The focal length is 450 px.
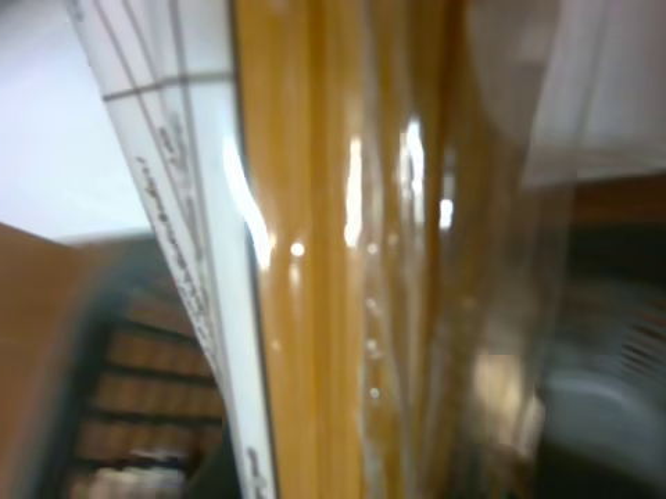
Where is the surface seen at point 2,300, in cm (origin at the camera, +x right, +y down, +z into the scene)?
(-64.6, 9.9, 90.0)

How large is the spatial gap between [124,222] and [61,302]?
230 mm

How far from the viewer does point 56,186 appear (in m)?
0.670

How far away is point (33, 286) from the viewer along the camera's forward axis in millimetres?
914

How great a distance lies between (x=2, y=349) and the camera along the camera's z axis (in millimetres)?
890

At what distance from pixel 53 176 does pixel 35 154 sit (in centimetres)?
5.8

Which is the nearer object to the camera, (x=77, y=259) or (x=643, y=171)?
(x=643, y=171)

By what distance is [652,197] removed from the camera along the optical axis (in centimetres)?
41.4

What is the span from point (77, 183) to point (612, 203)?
26.45 inches

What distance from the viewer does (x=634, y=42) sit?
1.022ft

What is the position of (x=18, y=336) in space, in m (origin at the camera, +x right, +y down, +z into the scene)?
(-0.600, 0.166, 0.880)

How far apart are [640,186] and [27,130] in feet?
2.196

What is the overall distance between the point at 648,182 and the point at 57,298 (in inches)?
37.05

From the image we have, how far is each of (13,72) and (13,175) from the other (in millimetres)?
268

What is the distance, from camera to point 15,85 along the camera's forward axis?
46.4 centimetres

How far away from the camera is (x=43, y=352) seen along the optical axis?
2.692ft

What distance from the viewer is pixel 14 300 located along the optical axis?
36.04 inches

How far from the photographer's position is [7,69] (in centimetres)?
44.6

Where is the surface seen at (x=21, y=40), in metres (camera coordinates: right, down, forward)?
(-0.277, -0.186, 0.408)
